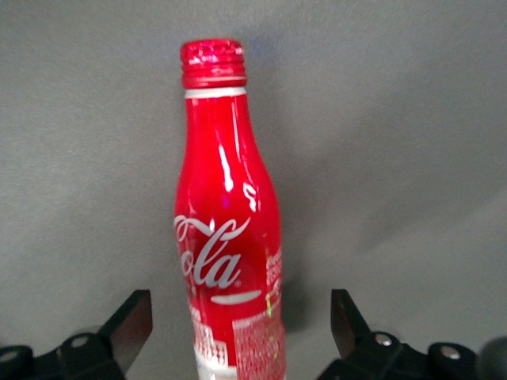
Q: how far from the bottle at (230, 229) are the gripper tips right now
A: Around 0.049 meters
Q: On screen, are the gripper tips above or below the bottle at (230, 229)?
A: Below
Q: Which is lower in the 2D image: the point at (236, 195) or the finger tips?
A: The finger tips
